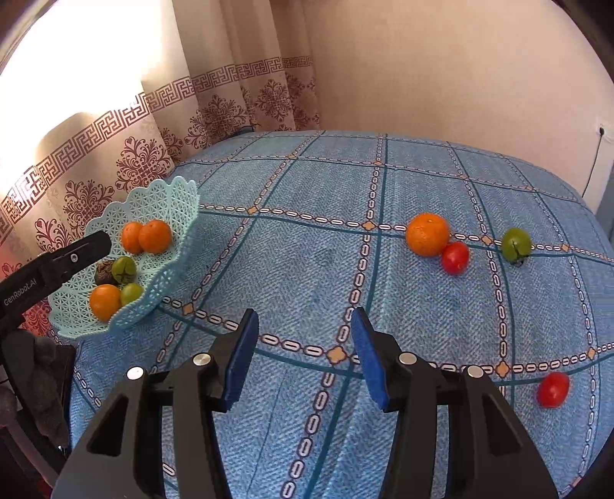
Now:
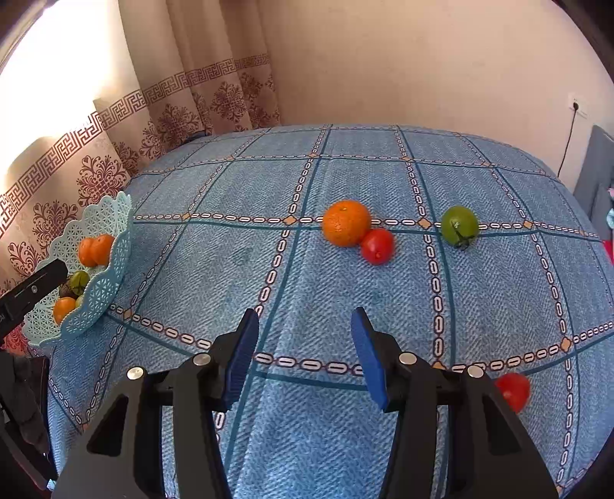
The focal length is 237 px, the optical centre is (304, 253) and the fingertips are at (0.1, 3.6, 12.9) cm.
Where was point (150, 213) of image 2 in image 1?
[207, 203]
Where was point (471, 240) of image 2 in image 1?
[525, 259]
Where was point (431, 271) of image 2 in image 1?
[495, 283]
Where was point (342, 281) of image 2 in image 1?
[425, 288]
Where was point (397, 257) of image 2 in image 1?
[468, 269]
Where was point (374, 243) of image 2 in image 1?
[454, 255]
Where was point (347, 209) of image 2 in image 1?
[432, 221]
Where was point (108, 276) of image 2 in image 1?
[175, 266]
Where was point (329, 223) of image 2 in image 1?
[417, 233]
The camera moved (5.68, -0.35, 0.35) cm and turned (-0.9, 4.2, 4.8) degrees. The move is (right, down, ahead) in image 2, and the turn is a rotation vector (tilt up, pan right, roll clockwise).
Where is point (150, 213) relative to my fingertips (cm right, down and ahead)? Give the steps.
Same point in image 1: (207, 203)
Lens distortion: too large to triangulate
Estimated depth ≈ 26.8 cm
Right of the camera ≈ -20.8 cm
Down from the camera ≈ -5.4 cm
From the fingertips = (right, down, depth) - fingertips = (-20.8, -5.4, 26.8) - (0.1, 3.6, 12.9) = (-20.9, -9.0, 13.9) cm
Between the fingers? no
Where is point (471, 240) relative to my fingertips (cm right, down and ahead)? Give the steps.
Same point in image 1: (525, 259)
Lens distortion: too large to triangulate
Estimated depth ≈ 15.8 cm
Right of the camera ≈ 13.7 cm
Down from the camera ≈ -1.0 cm
From the fingertips = (right, down, depth) - fingertips = (13.7, -1.0, 15.8) - (0.1, 3.6, 12.9) = (13.6, -4.6, 2.9) cm
Between the fingers? no
